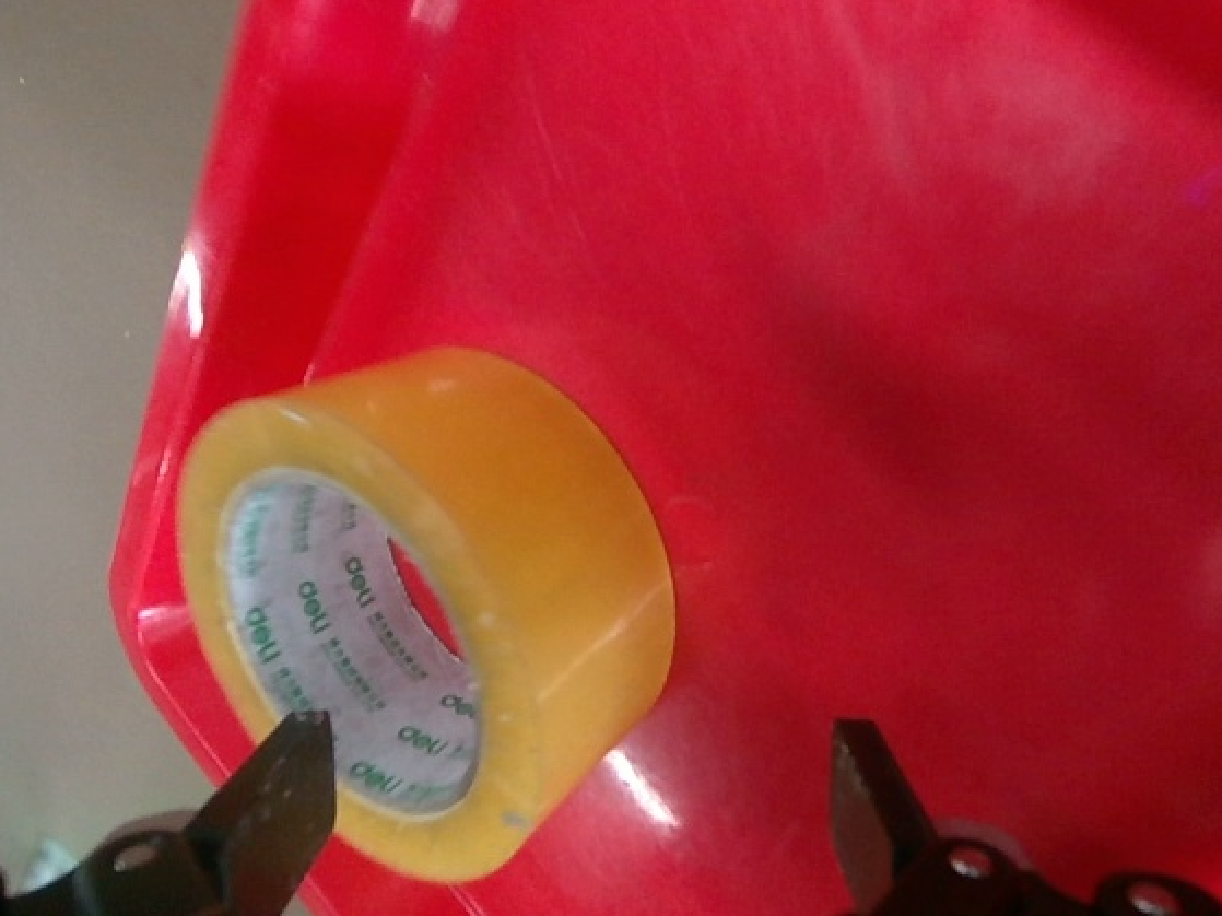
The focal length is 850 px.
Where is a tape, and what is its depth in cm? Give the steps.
Position in the image: (444, 453)
Edges: (261, 398), (589, 767)
Apparent size = √((589 − 261)² + (767 − 398)²) = 494 px
Real size ≈ 9.8 cm
Distance from the camera = focal length × real size / apparent size = 850 × 9.8 / 494 = 16.9 cm
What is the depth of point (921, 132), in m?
0.133
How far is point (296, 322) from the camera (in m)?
0.217
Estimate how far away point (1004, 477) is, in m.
0.141
